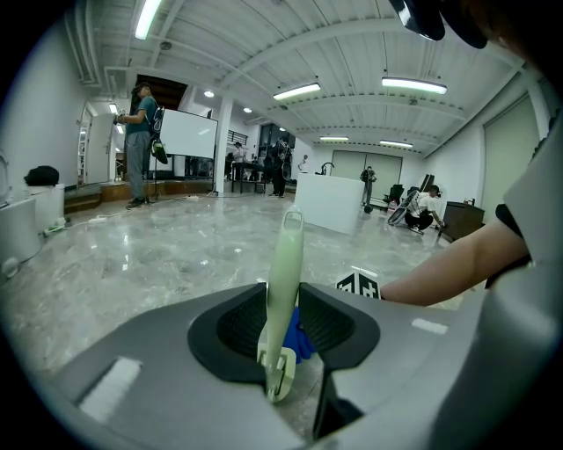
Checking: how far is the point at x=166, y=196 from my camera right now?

It's about 207.6 centimeters away.

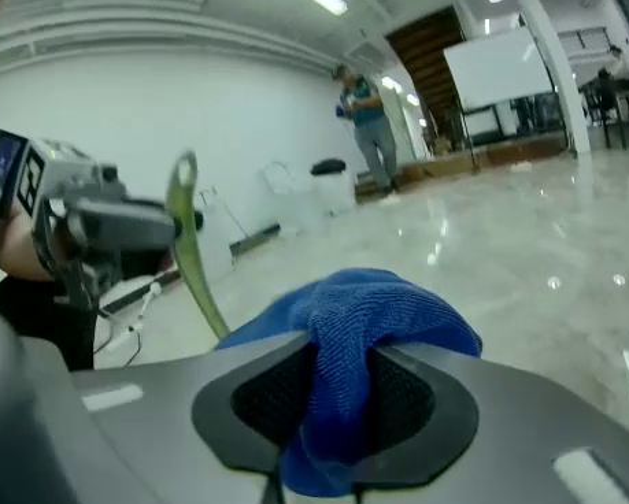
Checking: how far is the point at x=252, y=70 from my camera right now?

It's about 212.8 centimeters away.

